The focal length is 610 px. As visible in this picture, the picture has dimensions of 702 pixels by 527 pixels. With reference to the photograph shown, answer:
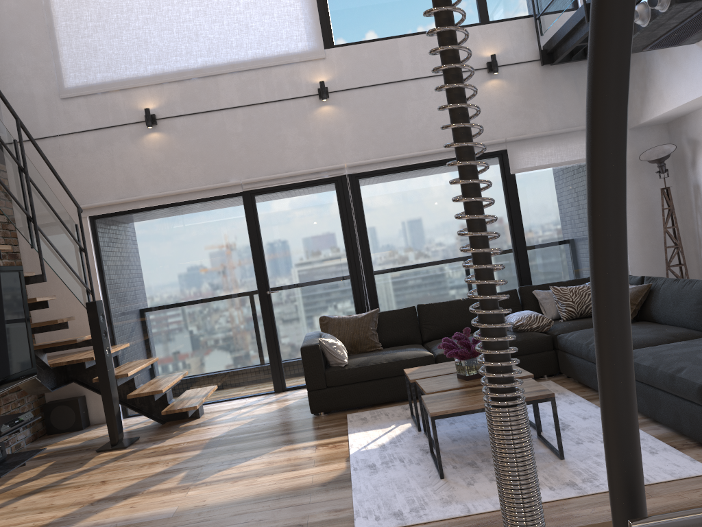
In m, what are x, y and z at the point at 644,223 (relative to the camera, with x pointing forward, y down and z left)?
(6.13, -0.50, -2.96)

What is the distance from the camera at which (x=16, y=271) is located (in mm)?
4005

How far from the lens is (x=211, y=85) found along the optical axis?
601 centimetres

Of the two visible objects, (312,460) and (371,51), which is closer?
(312,460)

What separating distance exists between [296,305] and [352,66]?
244cm

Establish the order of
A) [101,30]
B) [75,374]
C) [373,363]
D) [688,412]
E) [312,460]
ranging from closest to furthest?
[688,412] < [312,460] < [373,363] < [75,374] < [101,30]

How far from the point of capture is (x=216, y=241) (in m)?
6.10

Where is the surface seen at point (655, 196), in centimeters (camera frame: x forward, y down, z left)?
(613, -77, -307)

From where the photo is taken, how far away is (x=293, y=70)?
602 centimetres

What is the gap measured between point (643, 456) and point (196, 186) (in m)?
4.58

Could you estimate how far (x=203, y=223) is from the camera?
6.09 m

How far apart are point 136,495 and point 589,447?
2.65 metres

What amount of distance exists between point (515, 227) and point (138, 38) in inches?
165

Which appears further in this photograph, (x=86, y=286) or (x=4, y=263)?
(x=4, y=263)

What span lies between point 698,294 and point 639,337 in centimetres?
48

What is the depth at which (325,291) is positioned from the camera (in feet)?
20.2

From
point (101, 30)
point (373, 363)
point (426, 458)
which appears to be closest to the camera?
point (426, 458)

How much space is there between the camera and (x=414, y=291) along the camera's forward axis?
6.17 meters

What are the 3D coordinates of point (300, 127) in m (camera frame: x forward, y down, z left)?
(6.03, -1.44, 0.50)

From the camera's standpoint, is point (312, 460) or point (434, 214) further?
point (434, 214)

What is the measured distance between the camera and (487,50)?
606cm

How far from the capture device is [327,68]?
603 centimetres

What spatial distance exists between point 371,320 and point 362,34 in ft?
9.48
